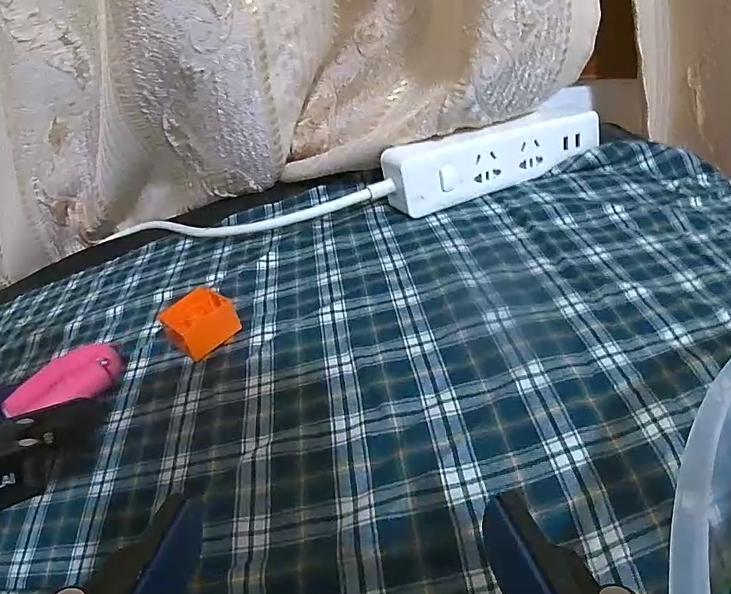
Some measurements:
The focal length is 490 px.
### Would point (63, 496) be farther from the viewpoint than the white power strip at pixel (490, 162)? True or false?
false

### How much farther from the camera is point (190, 139) than point (19, 548)? Reply in plain English.
Roughly 19.1 centimetres.

### What depth would a depth sensor at the camera report for point (178, 160)? Reply in plain English.
It's roughly 37.2 centimetres from the lens.

### the depth at point (434, 72)? Reply in plain English.
Point (434, 72) sits about 31.8 centimetres away.

